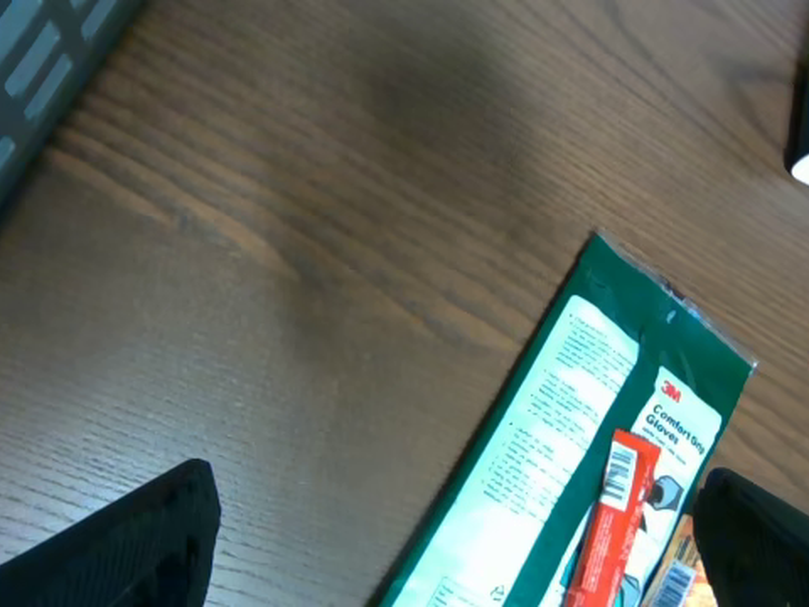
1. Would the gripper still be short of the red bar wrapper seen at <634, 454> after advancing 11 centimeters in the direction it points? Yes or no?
Yes
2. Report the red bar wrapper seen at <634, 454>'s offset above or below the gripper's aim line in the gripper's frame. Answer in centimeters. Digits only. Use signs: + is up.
-13.5
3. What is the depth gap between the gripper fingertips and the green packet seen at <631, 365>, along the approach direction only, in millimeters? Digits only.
194
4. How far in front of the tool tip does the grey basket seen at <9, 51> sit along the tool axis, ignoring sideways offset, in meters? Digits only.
0.103
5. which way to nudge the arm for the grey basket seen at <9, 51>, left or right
left
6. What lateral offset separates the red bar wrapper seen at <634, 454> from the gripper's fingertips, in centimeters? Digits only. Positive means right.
9.7
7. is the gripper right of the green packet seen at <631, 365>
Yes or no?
No
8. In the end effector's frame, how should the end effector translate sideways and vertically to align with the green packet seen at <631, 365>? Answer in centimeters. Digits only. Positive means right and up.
9.7, -9.6
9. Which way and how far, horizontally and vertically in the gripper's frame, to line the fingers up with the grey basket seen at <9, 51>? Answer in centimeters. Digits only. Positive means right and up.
-13.1, 6.9
